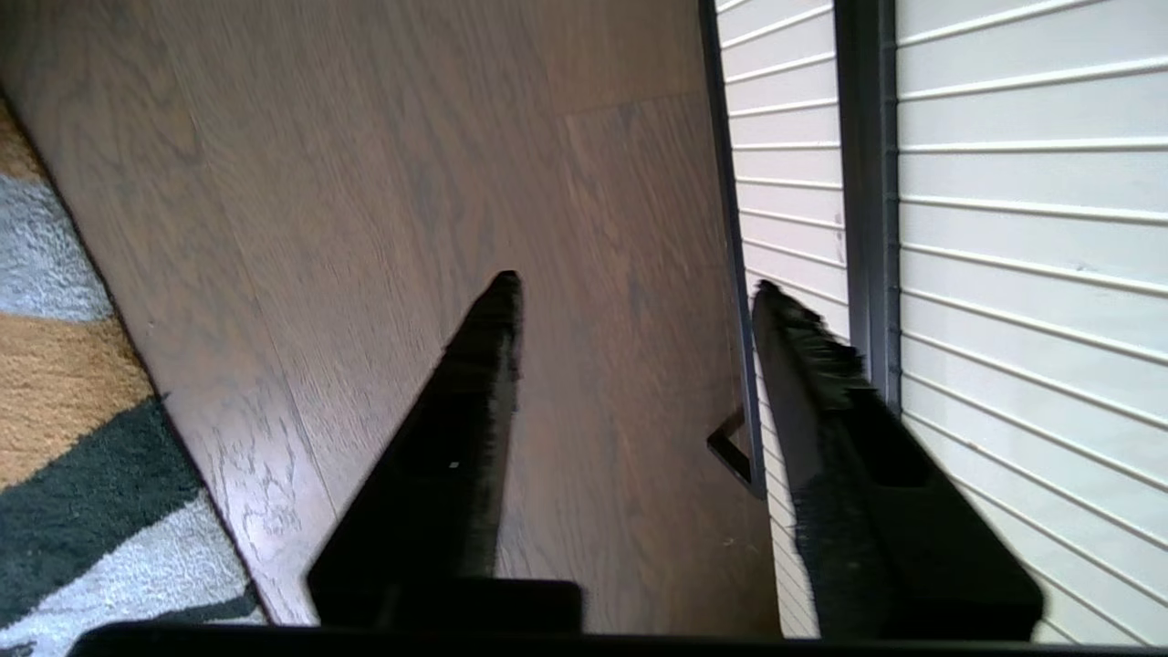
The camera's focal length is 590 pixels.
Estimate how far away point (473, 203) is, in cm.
48.3
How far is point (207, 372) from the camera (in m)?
0.464
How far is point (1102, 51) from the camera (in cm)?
17.4
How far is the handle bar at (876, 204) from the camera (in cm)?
26.1
